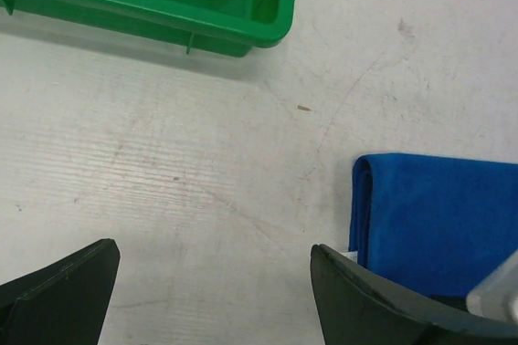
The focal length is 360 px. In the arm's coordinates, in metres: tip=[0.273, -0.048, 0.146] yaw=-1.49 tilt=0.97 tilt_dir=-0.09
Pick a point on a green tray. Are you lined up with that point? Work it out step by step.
Green tray: at (227, 23)
Going straight down, the gripper lands at: (180, 242)
Offset right in the image ≈ 0.021 m
Offset up in the image ≈ 0.140 m
Image right, in the arm's axes = (cos(yaw), sin(yaw)) = (cos(-1.49), sin(-1.49)) = (0.081, -0.997)
Image up, in the arm's axes = (-sin(yaw), cos(yaw)) = (0.997, 0.081)
Move = offset right × image right + offset up × image up = 0.021 × (0.081, -0.997) + 0.140 × (0.997, 0.081) = (0.141, -0.010) m
Goal = tip + move = (0.273, -0.048) + (0.141, -0.010) = (0.414, -0.058) m
Distance to move = √(0.141² + (-0.010)²) = 0.141 m
Lined up (within 0.02 m)? 0.141 ≥ 0.02, so no
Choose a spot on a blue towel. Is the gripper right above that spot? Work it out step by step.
Blue towel: at (434, 224)
Going straight down, the gripper lands at: (180, 242)
Offset right in the image ≈ 0.227 m
Offset up in the image ≈ 0.016 m
Image right, in the arm's axes = (cos(yaw), sin(yaw)) = (cos(-1.49), sin(-1.49)) = (0.081, -0.997)
Image up, in the arm's axes = (-sin(yaw), cos(yaw)) = (0.997, 0.081)
Move = offset right × image right + offset up × image up = 0.227 × (0.081, -0.997) + 0.016 × (0.997, 0.081) = (0.034, -0.225) m
Goal = tip + move = (0.273, -0.048) + (0.034, -0.225) = (0.307, -0.273) m
Distance to move = √(0.034² + (-0.225)²) = 0.228 m
Lined up (within 0.02 m)? 0.228 ≥ 0.02, so no
